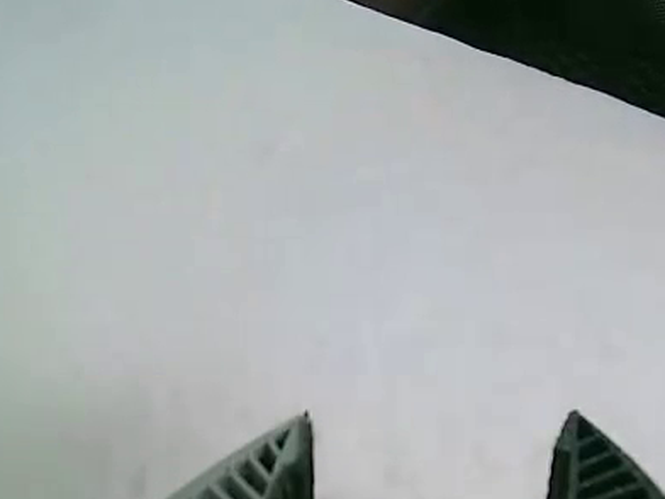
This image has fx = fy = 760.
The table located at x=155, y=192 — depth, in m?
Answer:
0.386 m
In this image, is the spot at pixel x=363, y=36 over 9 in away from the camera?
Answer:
yes
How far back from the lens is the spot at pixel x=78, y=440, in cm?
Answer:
28.5 cm
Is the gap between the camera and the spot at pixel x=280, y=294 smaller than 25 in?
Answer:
yes
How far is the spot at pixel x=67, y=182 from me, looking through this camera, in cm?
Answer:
38.6 cm
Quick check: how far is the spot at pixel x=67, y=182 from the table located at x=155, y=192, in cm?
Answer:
4.3 cm
